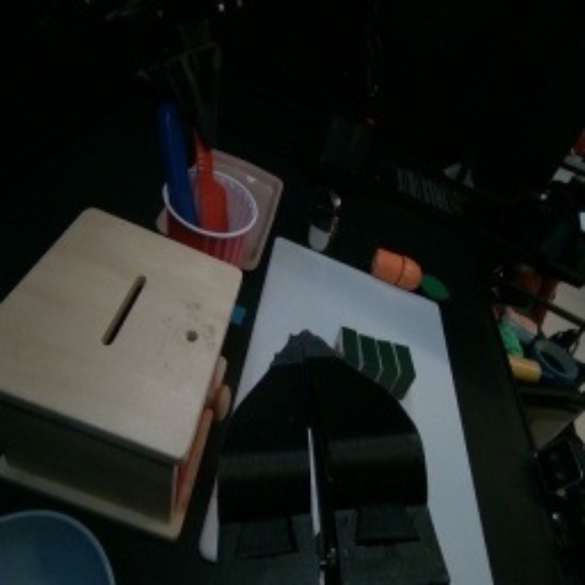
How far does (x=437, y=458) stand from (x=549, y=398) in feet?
1.835

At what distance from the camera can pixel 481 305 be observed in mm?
615

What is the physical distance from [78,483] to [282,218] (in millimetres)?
415

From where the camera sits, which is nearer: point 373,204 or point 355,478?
point 355,478

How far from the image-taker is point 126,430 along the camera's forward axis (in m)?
0.212

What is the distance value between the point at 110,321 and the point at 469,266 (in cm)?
64.2

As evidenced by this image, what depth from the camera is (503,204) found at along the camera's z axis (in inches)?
34.92

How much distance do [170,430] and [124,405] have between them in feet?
0.103

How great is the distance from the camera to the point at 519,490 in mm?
412

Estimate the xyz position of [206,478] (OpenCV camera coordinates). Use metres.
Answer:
(-0.018, 0.028, 0.072)

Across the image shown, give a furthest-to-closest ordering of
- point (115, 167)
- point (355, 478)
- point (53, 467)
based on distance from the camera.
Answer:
point (115, 167) > point (53, 467) > point (355, 478)

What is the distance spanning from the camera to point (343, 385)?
95mm

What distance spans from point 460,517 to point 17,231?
567mm

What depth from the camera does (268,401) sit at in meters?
0.093

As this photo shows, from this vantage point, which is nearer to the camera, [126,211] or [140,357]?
[140,357]

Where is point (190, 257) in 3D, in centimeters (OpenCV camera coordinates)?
(-8.8, -2.7, 30.5)

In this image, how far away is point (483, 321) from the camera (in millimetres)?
590

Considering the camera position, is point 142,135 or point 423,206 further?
point 423,206

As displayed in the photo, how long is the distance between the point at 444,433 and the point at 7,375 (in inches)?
16.77

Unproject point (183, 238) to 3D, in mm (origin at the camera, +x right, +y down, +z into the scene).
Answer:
(-103, -42, 333)

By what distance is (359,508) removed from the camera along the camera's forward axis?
7.0cm

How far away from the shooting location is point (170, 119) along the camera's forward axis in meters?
0.335

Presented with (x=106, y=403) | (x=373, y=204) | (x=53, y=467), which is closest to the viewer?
(x=106, y=403)
